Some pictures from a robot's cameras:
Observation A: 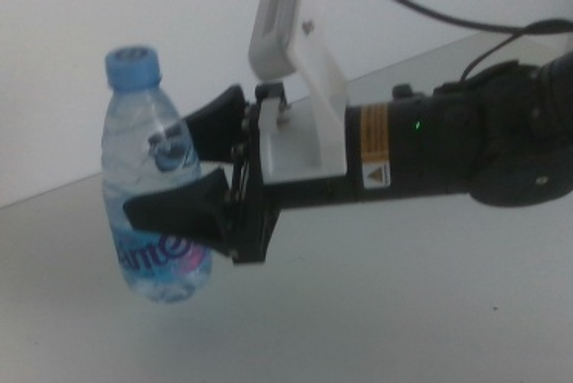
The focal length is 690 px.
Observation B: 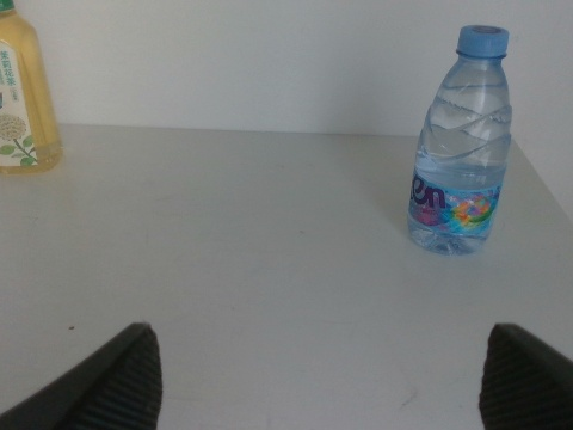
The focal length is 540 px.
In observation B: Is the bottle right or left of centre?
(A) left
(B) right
B
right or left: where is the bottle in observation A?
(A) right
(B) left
B
